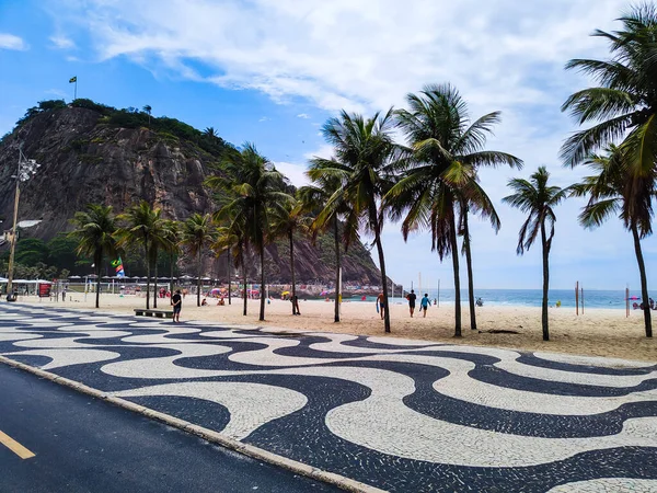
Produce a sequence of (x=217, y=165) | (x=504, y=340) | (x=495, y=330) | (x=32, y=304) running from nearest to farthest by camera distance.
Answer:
(x=504, y=340) → (x=495, y=330) → (x=217, y=165) → (x=32, y=304)

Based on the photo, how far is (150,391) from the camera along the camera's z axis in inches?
271

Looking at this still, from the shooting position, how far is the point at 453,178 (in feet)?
47.1

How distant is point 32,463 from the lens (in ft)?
13.2

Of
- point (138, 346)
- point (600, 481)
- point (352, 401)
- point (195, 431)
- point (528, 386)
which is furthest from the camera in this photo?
point (138, 346)

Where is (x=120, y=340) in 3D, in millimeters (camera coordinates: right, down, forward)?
(-6715, 3030, 13836)

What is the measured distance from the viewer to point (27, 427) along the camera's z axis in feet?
16.7

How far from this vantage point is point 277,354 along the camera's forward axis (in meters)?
11.2

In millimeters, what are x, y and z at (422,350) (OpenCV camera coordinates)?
(2734, 3022, 12484)

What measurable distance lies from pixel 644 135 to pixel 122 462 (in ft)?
43.6

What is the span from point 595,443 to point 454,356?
6.46 meters

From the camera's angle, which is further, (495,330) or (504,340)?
(495,330)

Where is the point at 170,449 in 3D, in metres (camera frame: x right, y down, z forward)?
(-1.65, 2.11, 4.45)

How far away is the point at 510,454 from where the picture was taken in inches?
174

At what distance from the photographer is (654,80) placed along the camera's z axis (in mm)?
11898

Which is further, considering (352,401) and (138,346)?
(138,346)

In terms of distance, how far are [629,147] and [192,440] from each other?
13.8m

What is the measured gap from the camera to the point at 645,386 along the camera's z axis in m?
7.87

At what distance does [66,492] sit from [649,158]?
13.4 m

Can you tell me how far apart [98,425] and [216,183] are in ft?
63.3

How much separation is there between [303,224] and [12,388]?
22.7 meters

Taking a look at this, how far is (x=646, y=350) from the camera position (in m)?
13.1

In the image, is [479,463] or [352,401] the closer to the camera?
[479,463]
